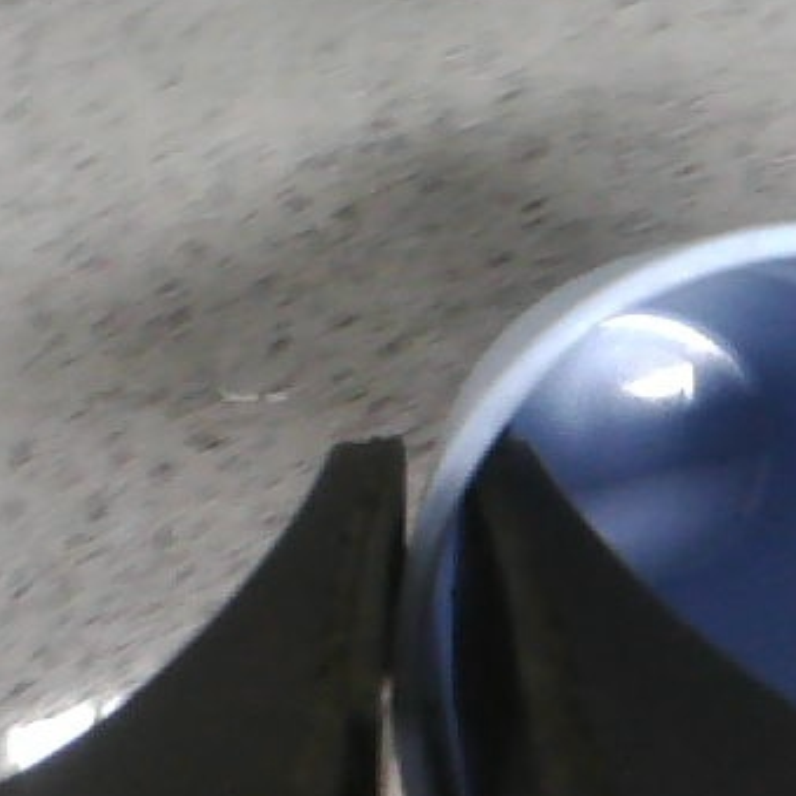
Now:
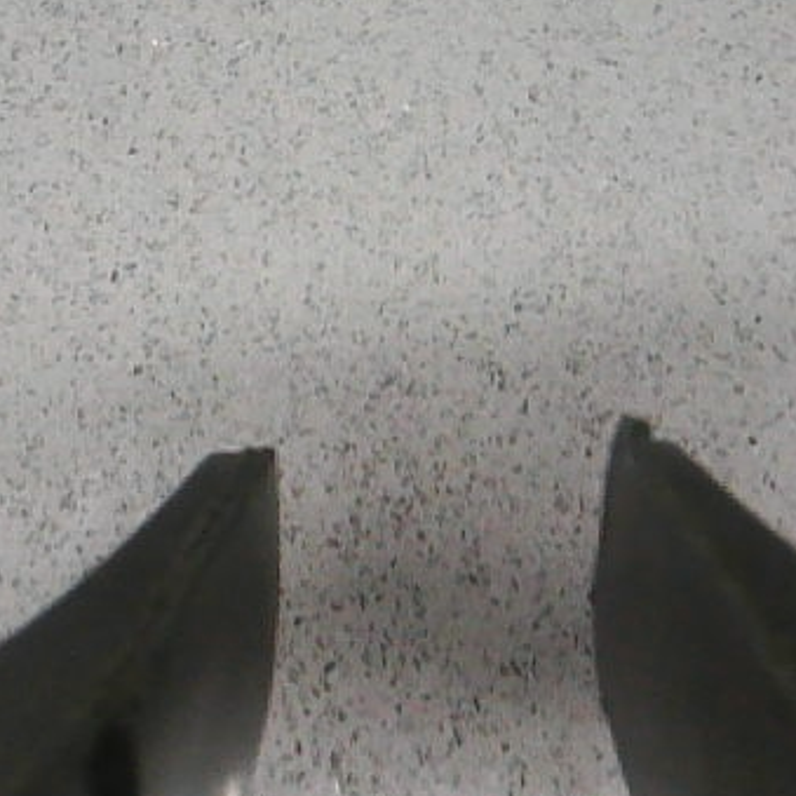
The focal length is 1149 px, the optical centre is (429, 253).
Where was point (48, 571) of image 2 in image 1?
out of view
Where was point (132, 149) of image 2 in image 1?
out of view
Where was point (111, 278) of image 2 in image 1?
out of view
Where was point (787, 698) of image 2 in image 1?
on the gripper
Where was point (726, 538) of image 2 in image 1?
on the gripper
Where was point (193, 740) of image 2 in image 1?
on the gripper
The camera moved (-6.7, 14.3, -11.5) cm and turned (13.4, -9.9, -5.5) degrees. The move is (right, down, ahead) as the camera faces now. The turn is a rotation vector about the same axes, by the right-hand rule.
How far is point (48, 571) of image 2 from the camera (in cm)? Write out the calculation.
In image 1: out of view, so can't triangulate
Estimated depth ≈ 29.3 cm
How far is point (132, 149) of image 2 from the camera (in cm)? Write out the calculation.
In image 1: out of view, so can't triangulate
Estimated depth ≈ 33.2 cm
